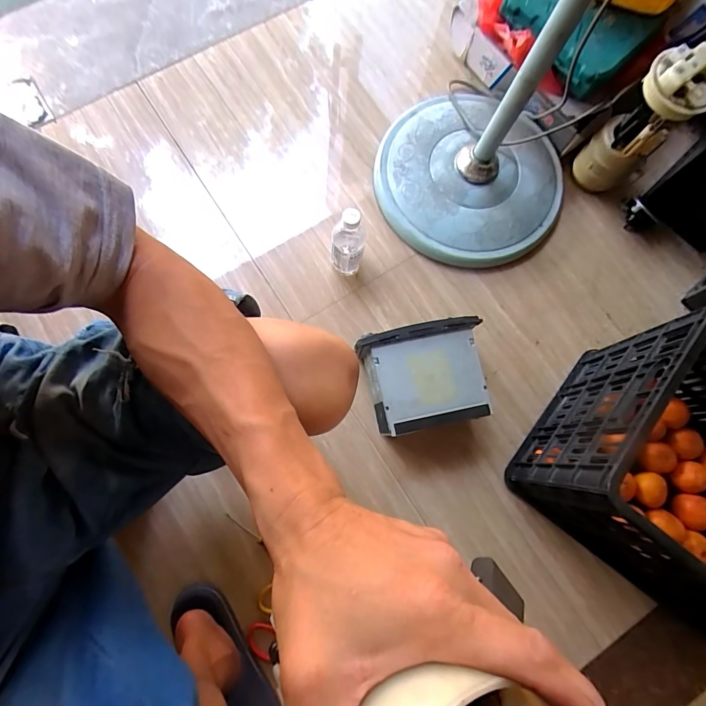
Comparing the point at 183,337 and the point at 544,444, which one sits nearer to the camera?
the point at 183,337

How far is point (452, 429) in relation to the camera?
2.418ft

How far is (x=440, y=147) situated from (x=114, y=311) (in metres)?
0.76

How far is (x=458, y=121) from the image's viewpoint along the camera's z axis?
0.85 metres

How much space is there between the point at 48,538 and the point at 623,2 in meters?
1.08

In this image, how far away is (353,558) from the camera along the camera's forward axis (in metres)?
0.17

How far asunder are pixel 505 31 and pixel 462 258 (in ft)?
1.24

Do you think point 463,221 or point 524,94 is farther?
point 463,221

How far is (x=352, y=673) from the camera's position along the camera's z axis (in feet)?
0.47

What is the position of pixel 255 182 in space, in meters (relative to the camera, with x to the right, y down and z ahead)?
(-0.216, -0.366, 0.862)

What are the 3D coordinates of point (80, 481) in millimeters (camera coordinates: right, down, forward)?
(-252, 119, 333)

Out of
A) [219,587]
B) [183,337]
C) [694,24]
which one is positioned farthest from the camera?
[694,24]

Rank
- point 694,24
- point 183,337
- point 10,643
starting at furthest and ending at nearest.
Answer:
point 694,24 → point 10,643 → point 183,337

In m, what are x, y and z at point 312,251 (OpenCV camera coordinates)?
(-0.086, -0.202, 0.805)

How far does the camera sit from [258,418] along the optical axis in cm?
22.3

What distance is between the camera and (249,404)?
0.23m

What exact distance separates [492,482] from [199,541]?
0.55 metres

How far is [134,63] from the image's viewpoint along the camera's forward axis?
33.29 inches

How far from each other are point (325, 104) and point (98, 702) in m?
1.05

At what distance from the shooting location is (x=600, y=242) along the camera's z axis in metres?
0.84

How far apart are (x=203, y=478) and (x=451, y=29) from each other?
1065mm

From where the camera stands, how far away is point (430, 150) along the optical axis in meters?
0.84

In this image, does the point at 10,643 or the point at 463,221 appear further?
the point at 463,221
